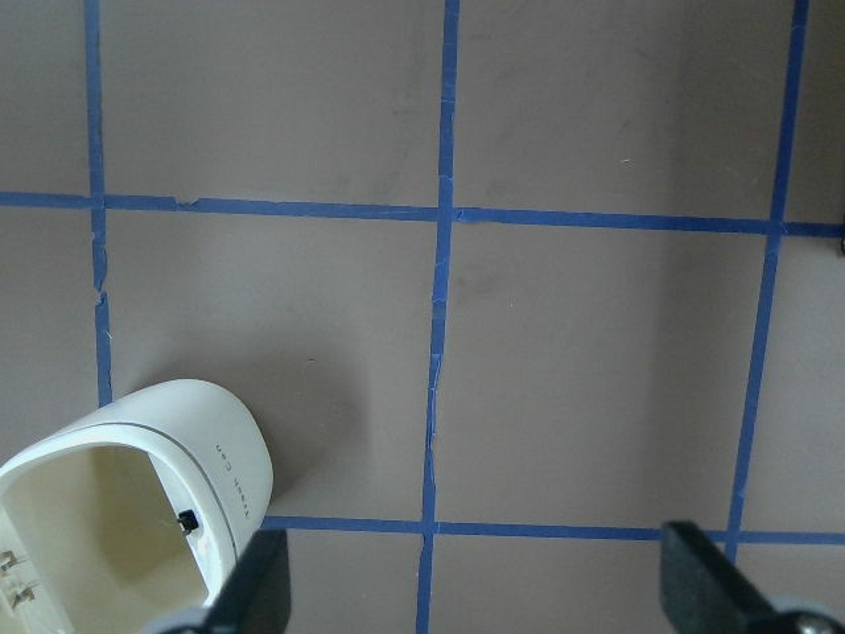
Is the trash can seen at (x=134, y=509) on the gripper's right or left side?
Left
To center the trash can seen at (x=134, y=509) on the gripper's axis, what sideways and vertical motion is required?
Left: 8.8 inches, down: 4.2 inches
